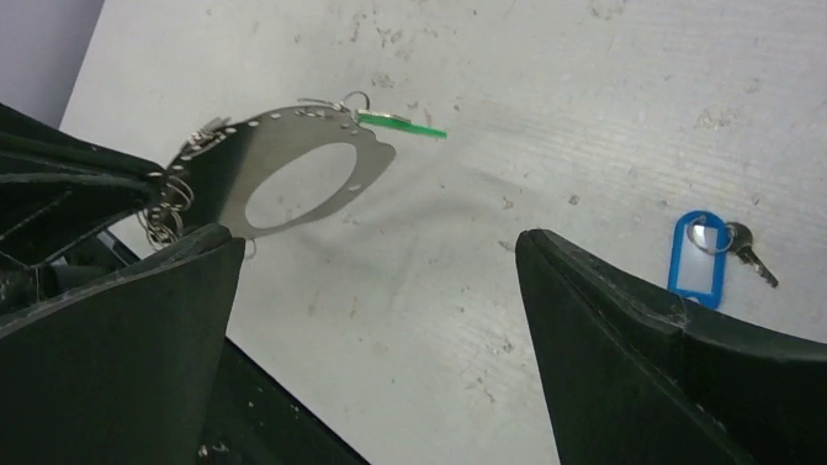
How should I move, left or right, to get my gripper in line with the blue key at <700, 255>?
Right
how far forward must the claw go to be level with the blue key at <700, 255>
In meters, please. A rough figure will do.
Approx. 0.04 m
